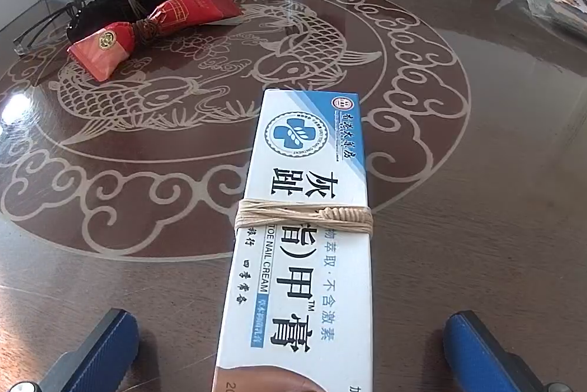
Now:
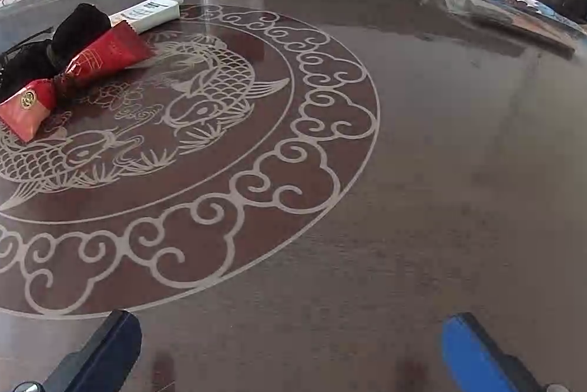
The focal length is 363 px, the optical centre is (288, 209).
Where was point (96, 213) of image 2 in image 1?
[172, 156]
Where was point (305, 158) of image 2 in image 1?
[399, 129]
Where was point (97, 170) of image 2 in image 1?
[177, 115]
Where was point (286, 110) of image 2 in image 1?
[379, 81]
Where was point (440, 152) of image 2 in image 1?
[528, 144]
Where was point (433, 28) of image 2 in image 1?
[518, 27]
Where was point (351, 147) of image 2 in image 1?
[444, 125]
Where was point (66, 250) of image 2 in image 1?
[134, 189]
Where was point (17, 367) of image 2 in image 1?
[60, 306]
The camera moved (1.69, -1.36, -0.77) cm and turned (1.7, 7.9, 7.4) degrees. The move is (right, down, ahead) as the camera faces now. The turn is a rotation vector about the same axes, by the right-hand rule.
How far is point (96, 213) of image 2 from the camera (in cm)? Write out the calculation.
Same point in image 1: (172, 156)
Lens distortion: too large to triangulate
Depth by eye ≈ 16.0 cm
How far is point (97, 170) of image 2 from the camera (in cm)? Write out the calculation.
Same point in image 1: (177, 115)
Lens distortion: too large to triangulate
Depth by eye ≈ 17.7 cm
